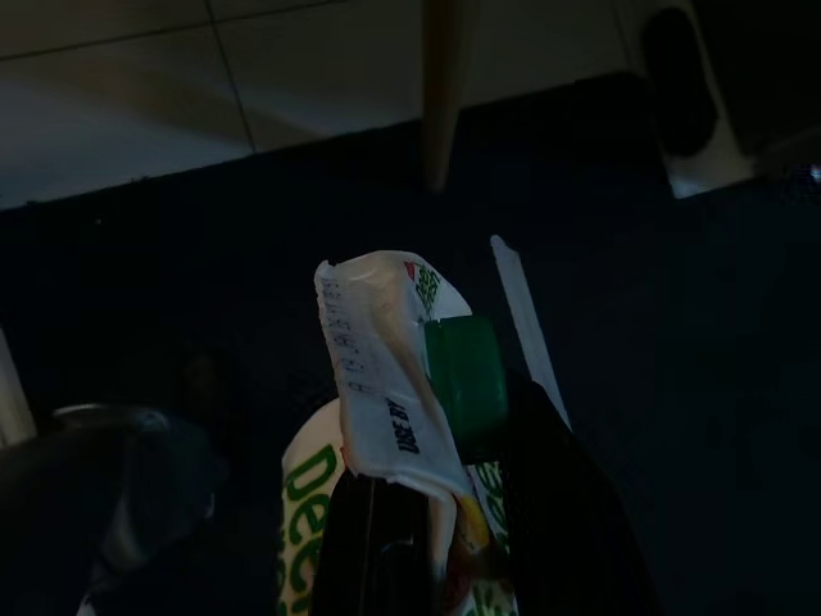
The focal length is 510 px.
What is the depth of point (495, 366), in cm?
8.4
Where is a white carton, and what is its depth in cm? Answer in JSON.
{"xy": [382, 372], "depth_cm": 7.8}
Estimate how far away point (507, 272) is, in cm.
72.7
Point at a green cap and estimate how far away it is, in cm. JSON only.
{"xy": [461, 372], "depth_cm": 8.2}
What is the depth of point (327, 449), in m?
0.105
